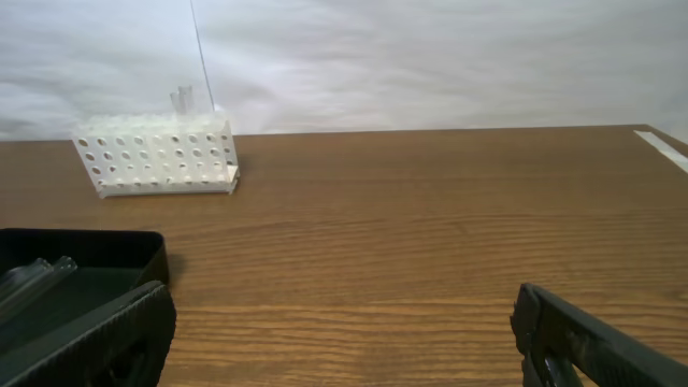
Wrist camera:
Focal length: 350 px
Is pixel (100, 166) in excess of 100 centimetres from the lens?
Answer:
No.
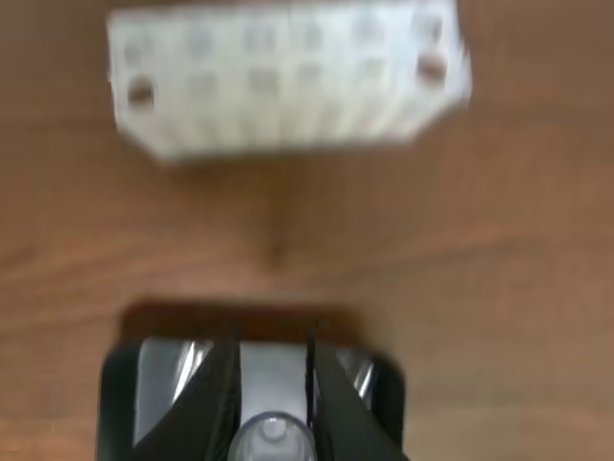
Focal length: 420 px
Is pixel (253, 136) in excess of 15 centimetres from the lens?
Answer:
Yes.
